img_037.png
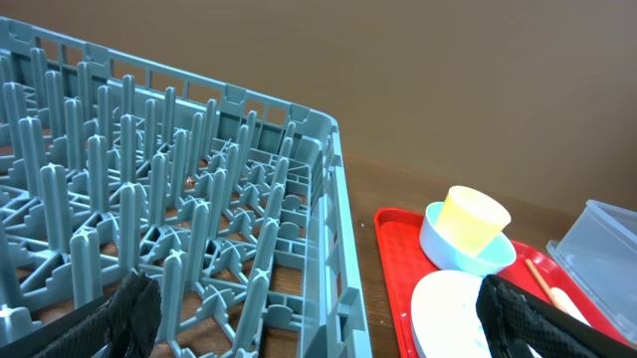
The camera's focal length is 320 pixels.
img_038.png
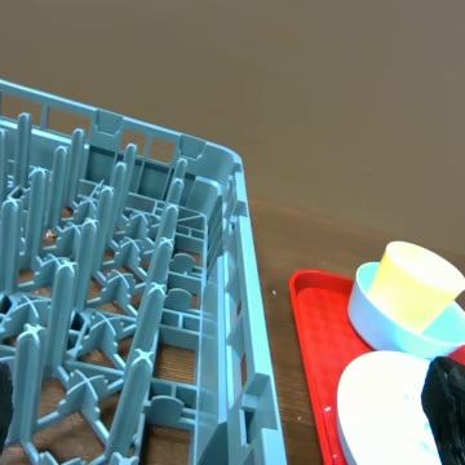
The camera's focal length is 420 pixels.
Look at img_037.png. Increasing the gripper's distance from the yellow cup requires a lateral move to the left.
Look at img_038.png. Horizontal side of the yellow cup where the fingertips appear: left
